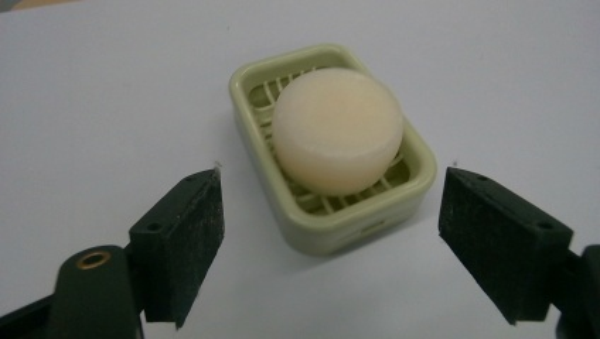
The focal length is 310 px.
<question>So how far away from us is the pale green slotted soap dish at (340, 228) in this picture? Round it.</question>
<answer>14 cm</answer>
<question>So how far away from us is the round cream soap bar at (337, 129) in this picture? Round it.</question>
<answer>14 cm</answer>
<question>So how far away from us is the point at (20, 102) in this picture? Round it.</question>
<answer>22 cm</answer>
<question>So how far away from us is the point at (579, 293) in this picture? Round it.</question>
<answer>6 cm</answer>
